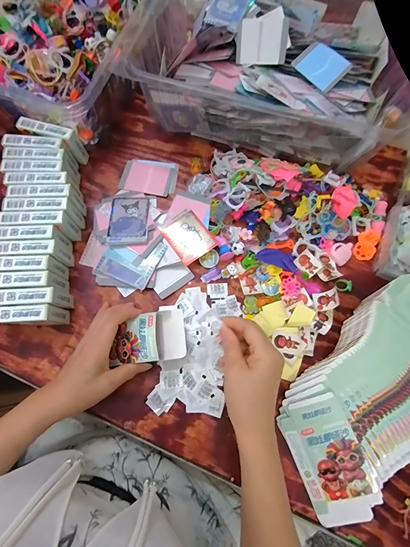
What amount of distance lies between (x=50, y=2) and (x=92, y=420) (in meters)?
0.721

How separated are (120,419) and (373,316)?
1.212ft

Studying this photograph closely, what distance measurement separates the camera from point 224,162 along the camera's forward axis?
48.7 centimetres

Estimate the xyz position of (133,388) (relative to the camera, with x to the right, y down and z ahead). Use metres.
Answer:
(-0.101, 0.163, 0.396)

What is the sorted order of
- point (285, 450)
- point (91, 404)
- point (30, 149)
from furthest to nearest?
1. point (30, 149)
2. point (285, 450)
3. point (91, 404)

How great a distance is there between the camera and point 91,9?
1.627ft

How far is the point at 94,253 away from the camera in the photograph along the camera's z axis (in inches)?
17.81

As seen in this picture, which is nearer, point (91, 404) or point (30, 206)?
point (91, 404)

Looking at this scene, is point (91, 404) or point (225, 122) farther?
point (225, 122)

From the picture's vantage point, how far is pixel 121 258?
1.456 ft

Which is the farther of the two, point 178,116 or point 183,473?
point 178,116

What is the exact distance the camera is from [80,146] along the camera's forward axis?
477 mm

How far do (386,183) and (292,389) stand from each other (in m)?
0.404

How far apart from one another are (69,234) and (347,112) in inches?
20.00

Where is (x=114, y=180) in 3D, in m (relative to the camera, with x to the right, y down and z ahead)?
(-0.161, -0.166, 0.498)

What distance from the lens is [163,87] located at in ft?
1.421

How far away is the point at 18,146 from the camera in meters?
0.438

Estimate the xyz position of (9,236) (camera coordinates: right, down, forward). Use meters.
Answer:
(-0.273, -0.051, 0.391)

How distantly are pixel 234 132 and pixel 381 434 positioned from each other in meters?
0.502

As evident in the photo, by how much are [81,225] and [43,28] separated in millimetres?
375

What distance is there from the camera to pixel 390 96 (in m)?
0.457

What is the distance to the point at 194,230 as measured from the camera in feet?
1.466

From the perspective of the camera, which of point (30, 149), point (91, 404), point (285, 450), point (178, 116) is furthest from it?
point (178, 116)
